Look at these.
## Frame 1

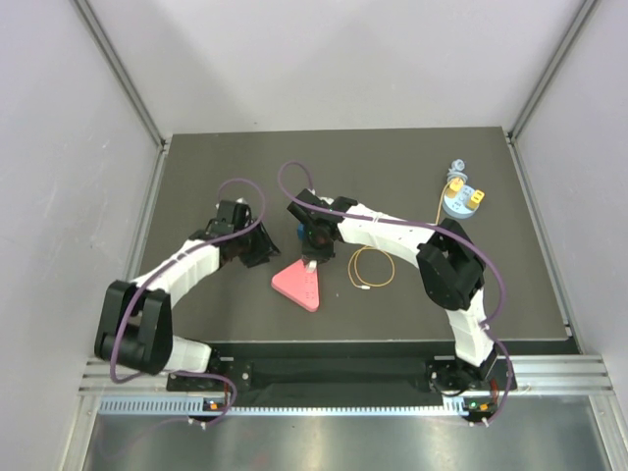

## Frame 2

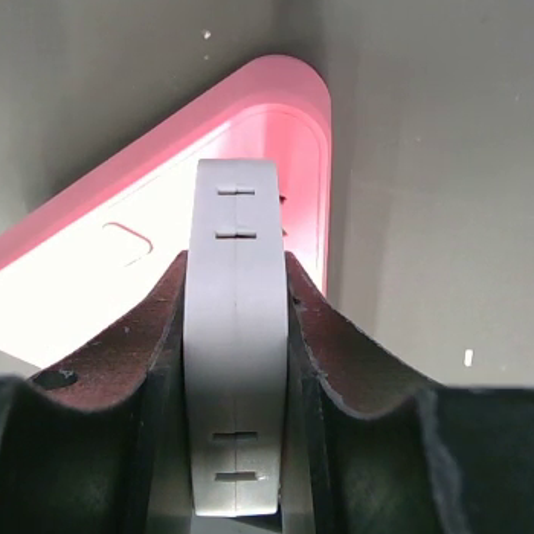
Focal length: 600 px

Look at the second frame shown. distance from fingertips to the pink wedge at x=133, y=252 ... 3.5 cm.
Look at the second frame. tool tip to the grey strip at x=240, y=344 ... 5.9 cm.
